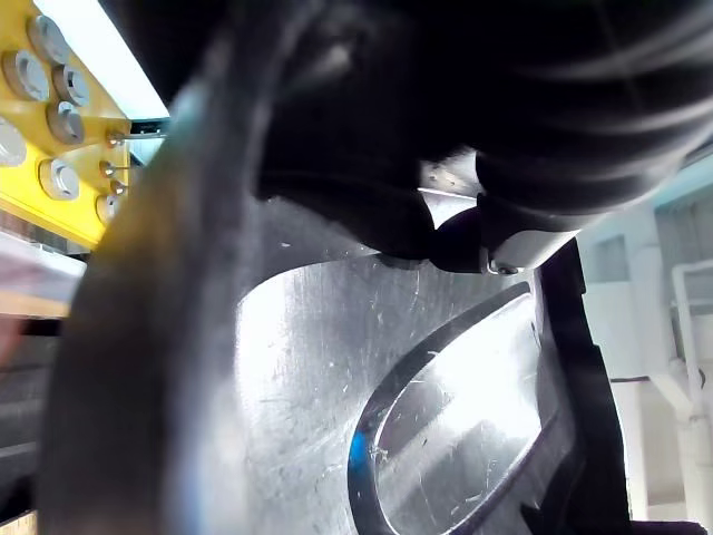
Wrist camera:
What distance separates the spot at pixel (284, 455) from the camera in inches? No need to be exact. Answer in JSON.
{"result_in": 4}
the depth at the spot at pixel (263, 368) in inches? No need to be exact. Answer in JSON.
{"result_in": 3}
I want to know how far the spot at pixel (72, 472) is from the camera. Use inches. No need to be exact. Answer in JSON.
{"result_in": 2}
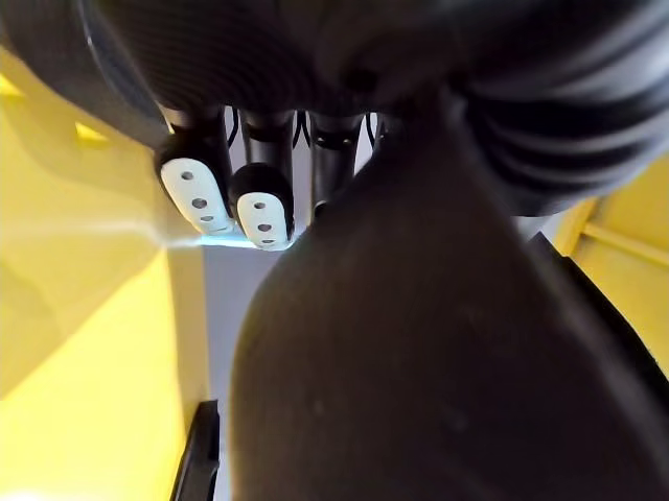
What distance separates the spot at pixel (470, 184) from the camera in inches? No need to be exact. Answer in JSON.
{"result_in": 3}
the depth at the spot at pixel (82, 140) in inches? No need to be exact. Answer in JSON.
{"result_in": 6}
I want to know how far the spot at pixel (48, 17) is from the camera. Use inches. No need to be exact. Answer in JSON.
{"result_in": 4}
